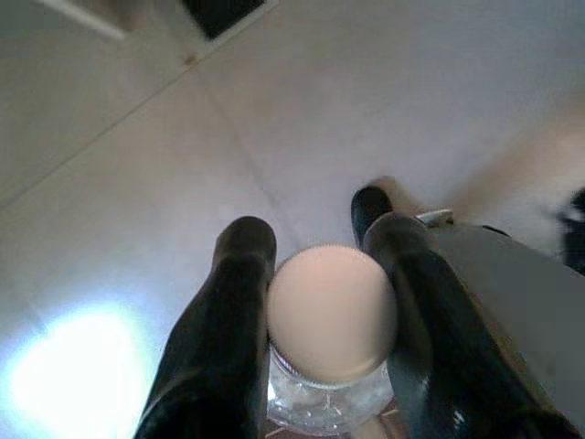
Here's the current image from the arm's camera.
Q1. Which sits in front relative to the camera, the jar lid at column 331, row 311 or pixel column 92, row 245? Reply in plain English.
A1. Looks like the jar lid at column 331, row 311.

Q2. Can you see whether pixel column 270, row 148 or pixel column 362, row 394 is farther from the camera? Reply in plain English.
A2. Pixel column 270, row 148 is further.

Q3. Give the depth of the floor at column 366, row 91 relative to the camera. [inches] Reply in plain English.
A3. Maybe 23.0 inches.

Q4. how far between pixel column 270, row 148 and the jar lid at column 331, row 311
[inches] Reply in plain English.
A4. Approximately 22.0 inches.

